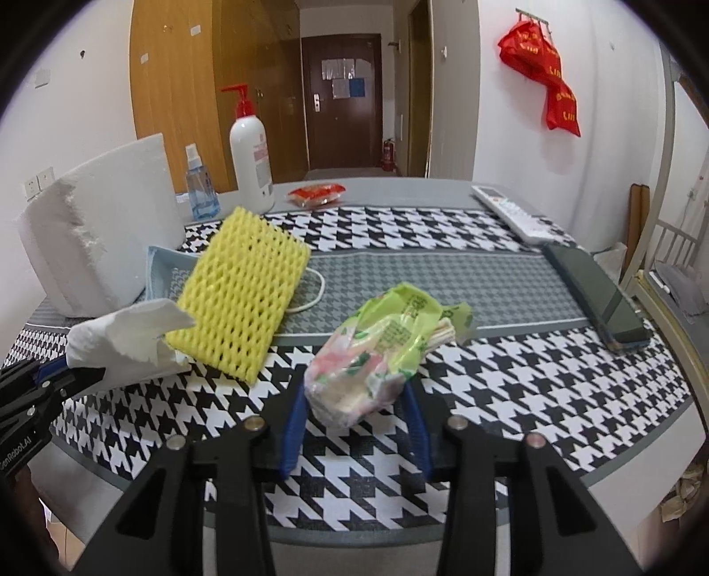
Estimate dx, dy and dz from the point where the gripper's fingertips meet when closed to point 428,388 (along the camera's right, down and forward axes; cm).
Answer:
(4.2, 1.5, 2.2)

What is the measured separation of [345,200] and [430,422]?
365 millimetres

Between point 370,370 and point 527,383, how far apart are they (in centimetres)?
11.9

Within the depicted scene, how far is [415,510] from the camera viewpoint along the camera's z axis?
9.8 centimetres

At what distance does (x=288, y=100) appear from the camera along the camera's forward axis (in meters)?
2.21

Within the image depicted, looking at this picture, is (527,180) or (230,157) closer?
(527,180)

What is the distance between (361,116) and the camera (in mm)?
3038

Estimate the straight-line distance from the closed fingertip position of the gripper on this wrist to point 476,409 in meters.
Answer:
0.07

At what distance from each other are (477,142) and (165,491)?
1417 mm

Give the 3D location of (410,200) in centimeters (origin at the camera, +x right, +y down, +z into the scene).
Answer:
(8.4, -15.3, 38.6)

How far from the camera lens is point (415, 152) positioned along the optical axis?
2.40 meters

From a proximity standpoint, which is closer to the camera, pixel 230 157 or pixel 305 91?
pixel 230 157

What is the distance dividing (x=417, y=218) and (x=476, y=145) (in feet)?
3.52

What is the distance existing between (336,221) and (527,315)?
245 mm

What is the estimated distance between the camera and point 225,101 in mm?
1046

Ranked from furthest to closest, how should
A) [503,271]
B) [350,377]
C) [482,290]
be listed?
[503,271]
[482,290]
[350,377]

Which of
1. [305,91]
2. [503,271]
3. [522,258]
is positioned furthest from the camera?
[305,91]

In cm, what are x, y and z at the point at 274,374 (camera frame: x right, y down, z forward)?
(-5.1, 4.6, 16.3)

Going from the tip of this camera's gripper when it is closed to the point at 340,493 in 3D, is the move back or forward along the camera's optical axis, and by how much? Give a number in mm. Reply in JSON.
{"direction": "back", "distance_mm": 22}

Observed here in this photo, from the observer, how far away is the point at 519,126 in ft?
3.08

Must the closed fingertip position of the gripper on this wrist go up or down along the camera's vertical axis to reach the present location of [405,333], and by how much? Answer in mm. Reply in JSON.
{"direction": "up", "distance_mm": 23}

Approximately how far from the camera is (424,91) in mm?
1954

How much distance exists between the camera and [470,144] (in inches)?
43.48

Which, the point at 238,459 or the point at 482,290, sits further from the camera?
the point at 482,290

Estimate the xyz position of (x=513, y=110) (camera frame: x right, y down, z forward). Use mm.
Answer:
(756, -915, 887)

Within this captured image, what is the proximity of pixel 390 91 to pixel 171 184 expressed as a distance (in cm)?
370.8

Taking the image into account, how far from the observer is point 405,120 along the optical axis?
7.815ft
